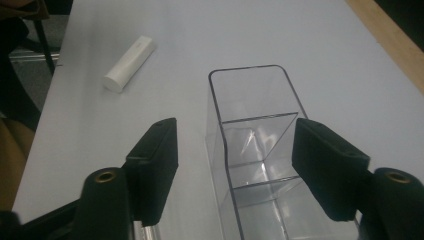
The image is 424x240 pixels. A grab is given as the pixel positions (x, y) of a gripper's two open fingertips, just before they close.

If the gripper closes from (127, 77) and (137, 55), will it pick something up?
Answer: No

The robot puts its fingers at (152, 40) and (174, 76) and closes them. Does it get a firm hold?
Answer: No

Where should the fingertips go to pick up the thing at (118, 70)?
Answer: [[111, 59], [153, 75]]

